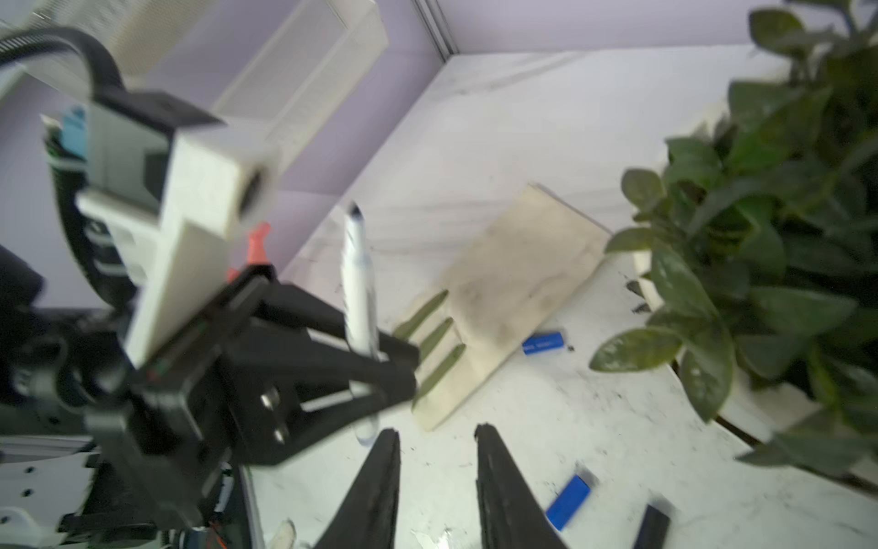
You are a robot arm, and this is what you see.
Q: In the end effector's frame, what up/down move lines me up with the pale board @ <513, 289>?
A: down 6.9 centimeters
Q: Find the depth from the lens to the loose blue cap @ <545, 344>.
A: 27.0 centimeters
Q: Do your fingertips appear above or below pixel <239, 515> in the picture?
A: above
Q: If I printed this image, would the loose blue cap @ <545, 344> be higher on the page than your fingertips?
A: yes
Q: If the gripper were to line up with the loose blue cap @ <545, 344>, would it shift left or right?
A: right
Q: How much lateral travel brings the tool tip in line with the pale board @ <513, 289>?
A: right 8.2 centimeters
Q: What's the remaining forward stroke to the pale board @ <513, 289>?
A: 20.0 centimeters
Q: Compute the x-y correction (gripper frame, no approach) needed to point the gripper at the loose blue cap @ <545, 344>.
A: right 10.1 centimeters, then down 9.1 centimeters
